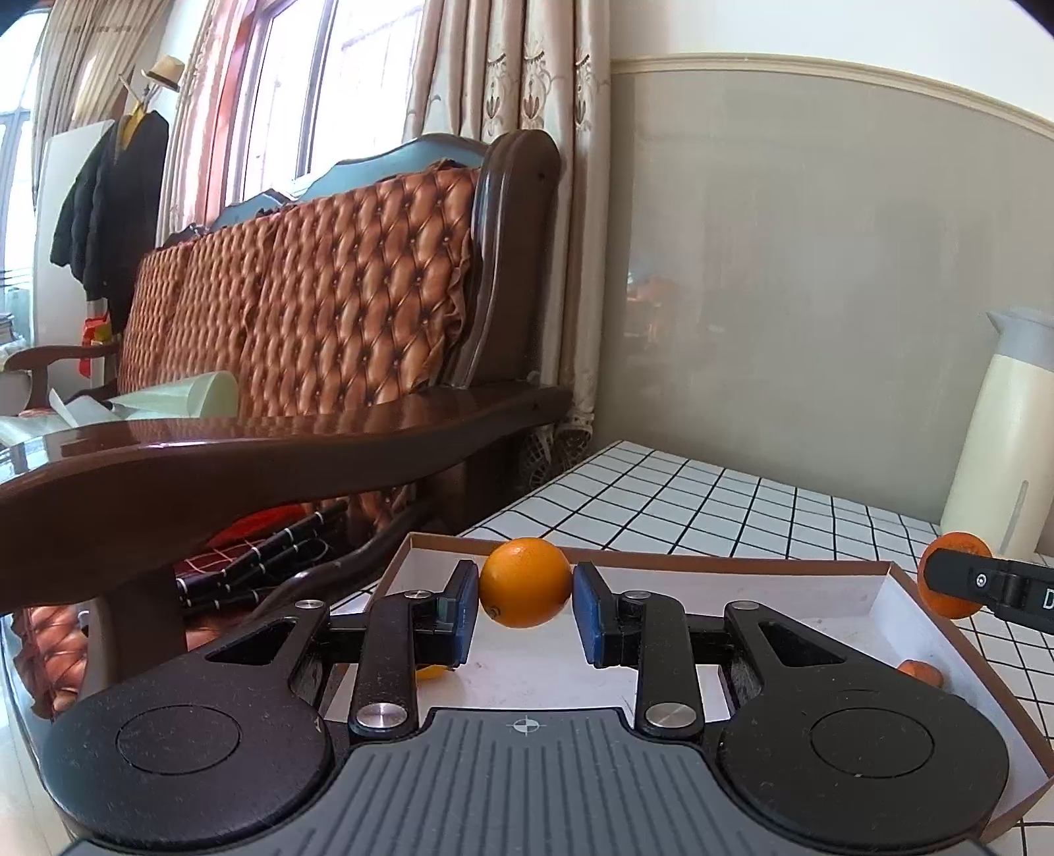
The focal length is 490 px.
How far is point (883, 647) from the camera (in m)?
0.25
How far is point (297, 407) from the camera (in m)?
0.65
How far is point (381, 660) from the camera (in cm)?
7.4
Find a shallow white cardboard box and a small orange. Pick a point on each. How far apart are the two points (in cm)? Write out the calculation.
Shallow white cardboard box: at (865, 604), depth: about 27.8 cm
Small orange: at (525, 581), depth: about 14.1 cm
Gap across the image: about 25.1 cm
Depth gap = 27.8 - 14.1 = 13.7 cm
Total distance = sqrt(gap across the image^2 + depth gap^2) = sqrt(25.1^2 + 13.7^2) = 28.6 cm
